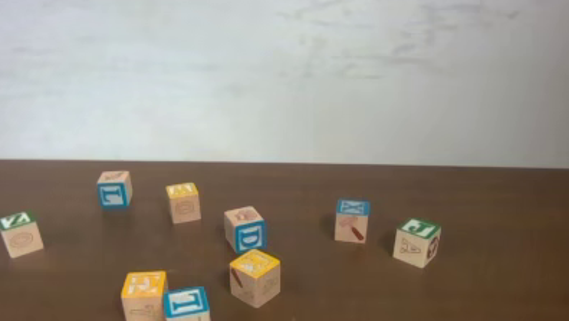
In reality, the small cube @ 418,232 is 0.037 meters wide.
